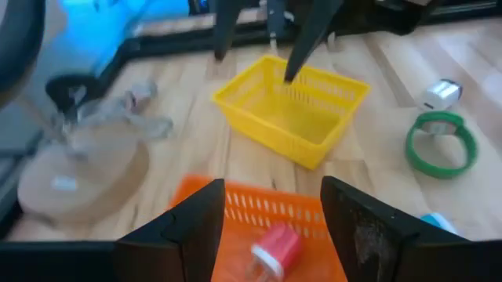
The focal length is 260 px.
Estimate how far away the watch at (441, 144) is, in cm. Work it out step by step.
Actual size ~ 6.9 cm
Opposite edges: (441, 111), (441, 178)
Size in pixels = 178 - 111 = 67 px
Distance from the camera = focal length * actual size / size in pixels = 260 * 6.9 / 67 = 26.8 cm
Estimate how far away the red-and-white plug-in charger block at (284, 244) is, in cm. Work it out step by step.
Actual size ~ 3.7 cm
Opposite edges: (263, 266), (296, 233)
Size in pixels = sqrt((296 - 263)**2 + (266 - 233)**2) = 47 px
Distance from the camera = focal length * actual size / size in pixels = 260 * 3.7 / 47 = 20.5 cm
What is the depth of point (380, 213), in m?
0.07
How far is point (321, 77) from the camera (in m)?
0.32
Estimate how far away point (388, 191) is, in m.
0.26
